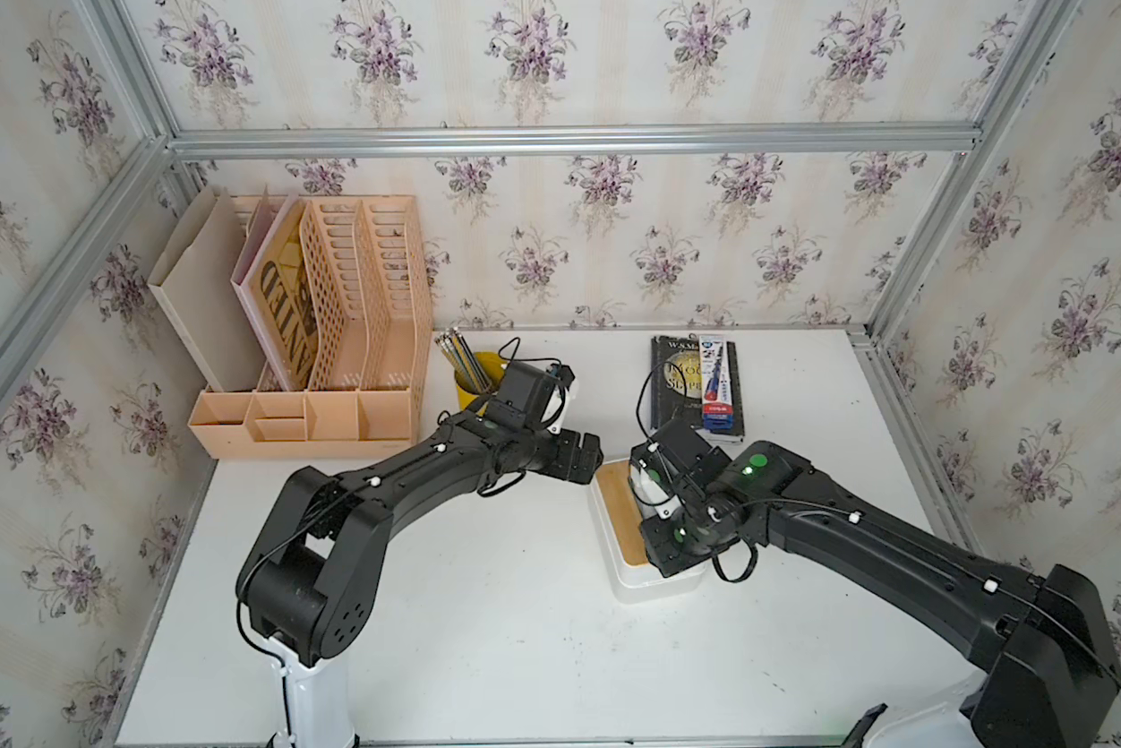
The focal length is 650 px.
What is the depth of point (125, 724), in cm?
80.0
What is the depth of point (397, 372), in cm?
116.4
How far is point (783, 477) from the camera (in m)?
0.571
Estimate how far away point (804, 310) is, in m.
1.259
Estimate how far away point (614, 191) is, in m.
1.071
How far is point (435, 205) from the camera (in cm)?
108.7
